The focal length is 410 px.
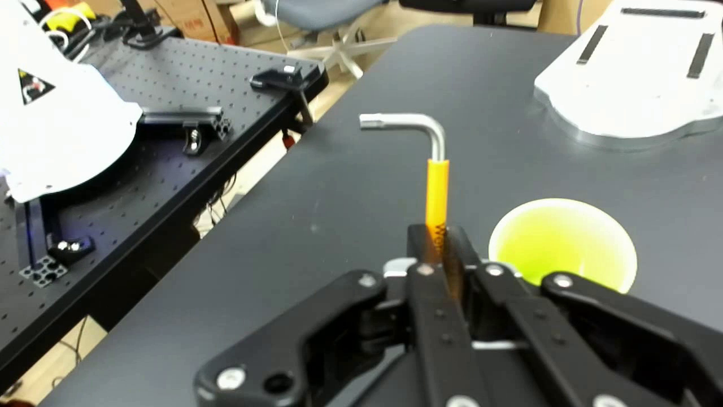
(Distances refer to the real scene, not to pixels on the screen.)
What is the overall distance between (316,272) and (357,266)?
0.140ft

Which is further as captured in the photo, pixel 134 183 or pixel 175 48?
pixel 175 48

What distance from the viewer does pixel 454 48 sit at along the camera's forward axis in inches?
24.65

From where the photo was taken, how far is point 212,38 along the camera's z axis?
247.1 cm

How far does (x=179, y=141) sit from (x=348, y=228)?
291 mm

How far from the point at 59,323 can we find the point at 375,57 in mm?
1884

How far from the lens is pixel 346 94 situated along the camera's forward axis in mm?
609

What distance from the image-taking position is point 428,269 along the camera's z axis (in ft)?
0.42

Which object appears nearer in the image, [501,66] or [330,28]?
[501,66]

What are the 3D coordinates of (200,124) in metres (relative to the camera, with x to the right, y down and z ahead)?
(-0.212, -0.105, 0.538)

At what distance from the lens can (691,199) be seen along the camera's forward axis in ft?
1.23

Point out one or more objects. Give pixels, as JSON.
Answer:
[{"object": "bend", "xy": [432, 125]}]

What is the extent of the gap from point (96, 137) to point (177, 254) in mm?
181

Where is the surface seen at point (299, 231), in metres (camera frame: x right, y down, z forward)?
(-0.072, 0.028, 0.459)

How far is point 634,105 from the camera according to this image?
43.8 centimetres

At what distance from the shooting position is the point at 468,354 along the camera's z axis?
0.08 meters

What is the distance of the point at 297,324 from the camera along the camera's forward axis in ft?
0.33

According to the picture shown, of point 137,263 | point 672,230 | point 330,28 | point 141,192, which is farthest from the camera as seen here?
point 330,28
